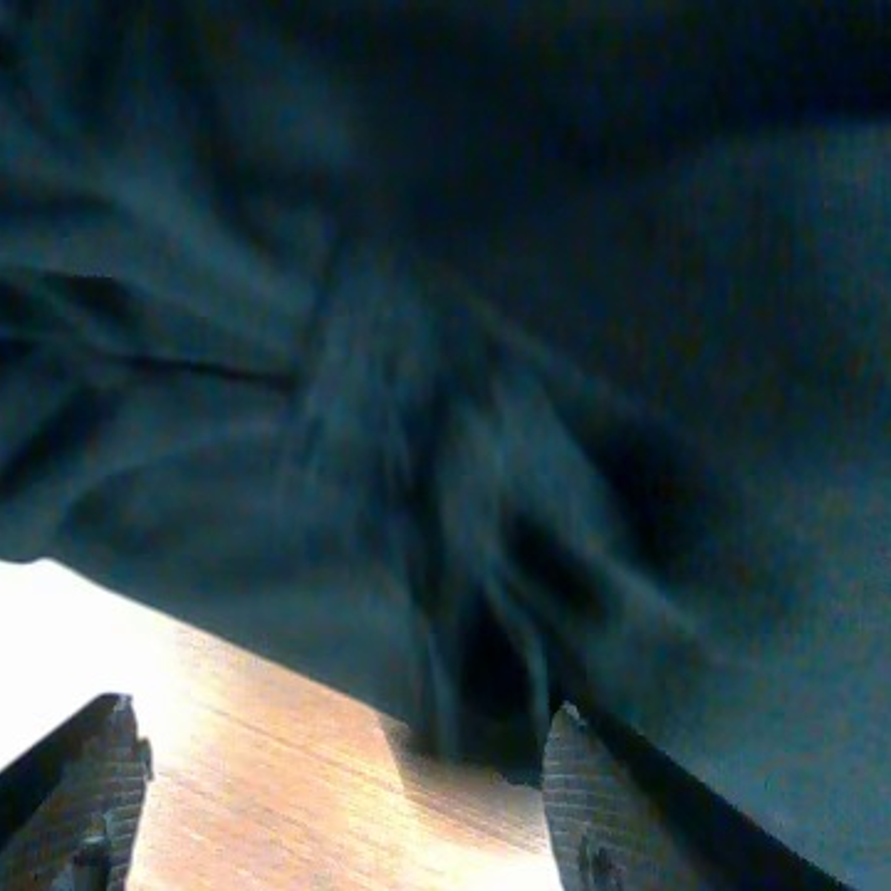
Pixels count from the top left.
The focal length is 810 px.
Prompt: gripper axis vs the dark cloth seen at <528, 345>: inside 2 cm? Write 1 for yes and 0 for no.
Response: 0

Prompt: Robot self-check: advance 6 cm in gripper direction; still short of the dark cloth seen at <528, 345>? Write 1 for yes and 0 for no.
Response: 1

